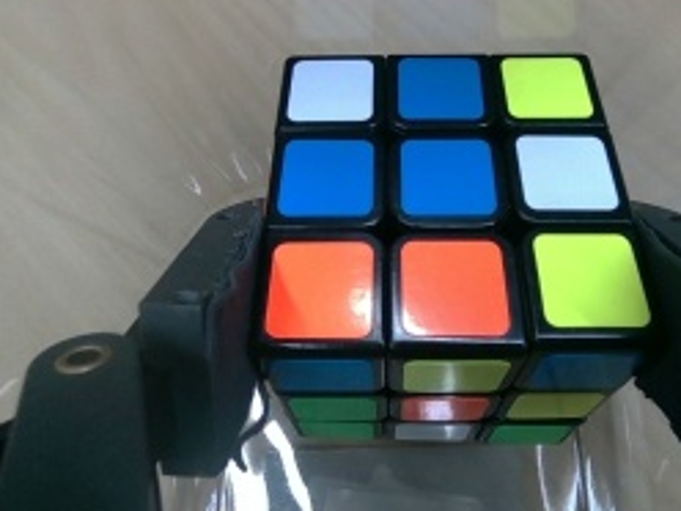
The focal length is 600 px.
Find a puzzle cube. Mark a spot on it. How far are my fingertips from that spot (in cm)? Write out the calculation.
Where the fingertips would meet: pixel (436, 235), depth ≈ 11.2 cm
Puzzle cube: pixel (454, 243), depth ≈ 8.7 cm
Forward = object depth − fingertip depth = 8.7 − 11.2 = -2.5 cm
Right of the fingertips ≈ 0.1 cm
Down from the fingertips ≈ 0.0 cm
Distance = √(forward² + right² + down²) = √((-2.5)² + 0.1² + 0.0²) = 2.5 cm
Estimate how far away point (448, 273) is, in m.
0.084
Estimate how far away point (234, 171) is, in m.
0.187
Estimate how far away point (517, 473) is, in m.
0.164
